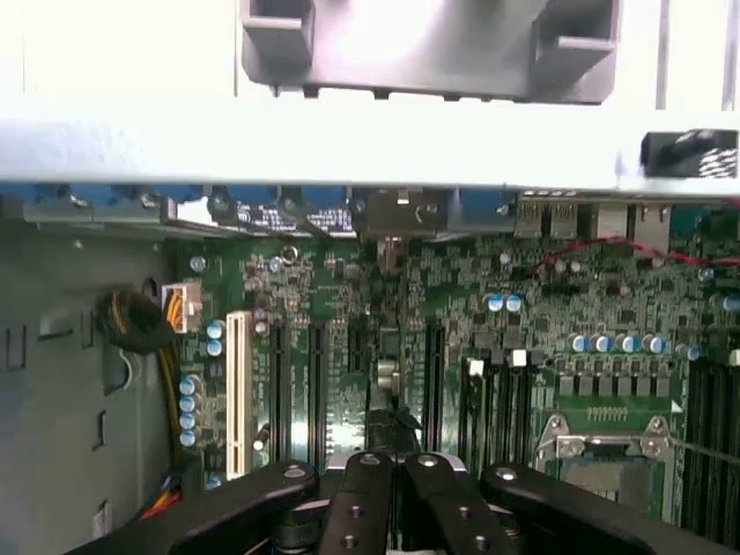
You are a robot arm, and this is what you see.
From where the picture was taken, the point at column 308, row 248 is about 0.24 metres away.
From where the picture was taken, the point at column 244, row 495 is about 0.09 metres away.
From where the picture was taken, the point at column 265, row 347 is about 0.24 metres away.
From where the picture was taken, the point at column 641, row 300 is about 0.24 metres away.
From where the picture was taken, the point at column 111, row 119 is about 0.09 metres away.
